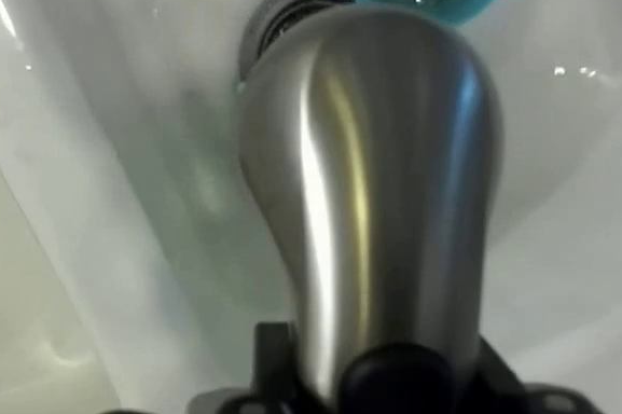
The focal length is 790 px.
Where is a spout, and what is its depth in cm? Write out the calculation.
Position in the image: (370, 182)
Edges: (339, 5), (417, 343)
Apparent size = sqrt((417 - 339)**2 + (343 - 5)**2) = 347 px
Real size ~ 6.6 cm
Distance = focal length * real size / apparent size = 790 * 6.6 / 347 = 15.0 cm
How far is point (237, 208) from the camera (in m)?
0.550
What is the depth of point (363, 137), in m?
0.138
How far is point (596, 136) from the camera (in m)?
0.541
